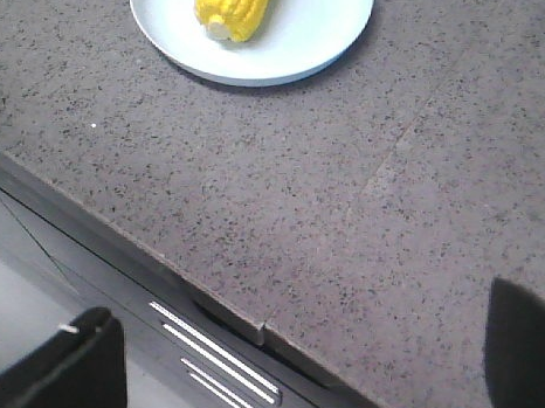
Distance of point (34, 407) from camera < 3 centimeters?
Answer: No.
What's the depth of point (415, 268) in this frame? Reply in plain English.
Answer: Close to 35 centimeters.
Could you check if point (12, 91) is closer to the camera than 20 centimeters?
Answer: No.
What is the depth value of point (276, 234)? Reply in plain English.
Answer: Roughly 36 centimeters from the viewpoint.
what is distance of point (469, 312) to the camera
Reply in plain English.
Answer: Its depth is about 34 centimeters.
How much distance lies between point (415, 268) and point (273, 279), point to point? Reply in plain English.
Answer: 9 centimeters or so.
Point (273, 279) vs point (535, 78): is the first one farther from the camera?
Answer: No.
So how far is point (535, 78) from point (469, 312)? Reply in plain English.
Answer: approx 20 centimeters
